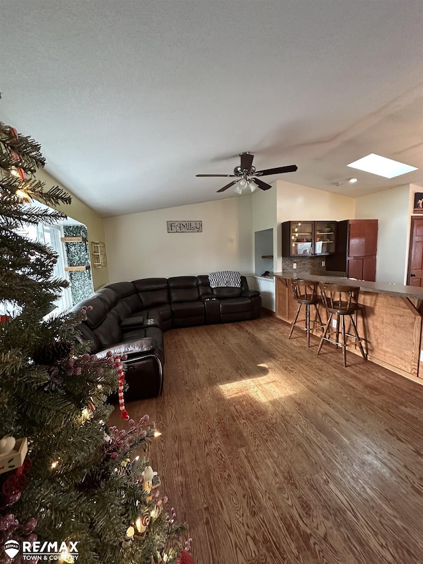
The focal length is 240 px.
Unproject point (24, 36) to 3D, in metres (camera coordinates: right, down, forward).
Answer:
(-0.81, -1.06, 1.03)

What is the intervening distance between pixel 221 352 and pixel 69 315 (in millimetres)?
2956

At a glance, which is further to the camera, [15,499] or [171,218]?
[171,218]

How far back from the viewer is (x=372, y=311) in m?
2.97

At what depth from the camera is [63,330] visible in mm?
712

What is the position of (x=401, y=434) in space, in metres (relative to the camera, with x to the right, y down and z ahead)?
(1.48, 1.19, 1.86)

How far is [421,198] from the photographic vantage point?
183 inches

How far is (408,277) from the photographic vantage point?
4812 millimetres

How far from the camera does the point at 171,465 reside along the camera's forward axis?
1.68m

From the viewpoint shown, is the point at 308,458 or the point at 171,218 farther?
the point at 171,218

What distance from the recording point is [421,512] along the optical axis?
4.36 ft

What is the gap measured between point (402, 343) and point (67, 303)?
427 cm

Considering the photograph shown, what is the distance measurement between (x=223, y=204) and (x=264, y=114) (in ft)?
12.9

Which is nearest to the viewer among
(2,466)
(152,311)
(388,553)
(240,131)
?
(2,466)

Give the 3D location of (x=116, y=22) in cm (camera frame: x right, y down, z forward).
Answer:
(-42, -115, 106)

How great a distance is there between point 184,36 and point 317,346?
3.64 metres

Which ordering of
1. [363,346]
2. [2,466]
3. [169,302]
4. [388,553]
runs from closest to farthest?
[2,466], [388,553], [363,346], [169,302]

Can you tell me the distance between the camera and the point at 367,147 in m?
3.21

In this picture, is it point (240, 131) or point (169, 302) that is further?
point (169, 302)

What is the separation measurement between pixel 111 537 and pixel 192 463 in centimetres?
122

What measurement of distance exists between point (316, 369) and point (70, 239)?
3604 millimetres

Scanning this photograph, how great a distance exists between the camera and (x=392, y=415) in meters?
2.07

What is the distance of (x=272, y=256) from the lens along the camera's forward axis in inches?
225
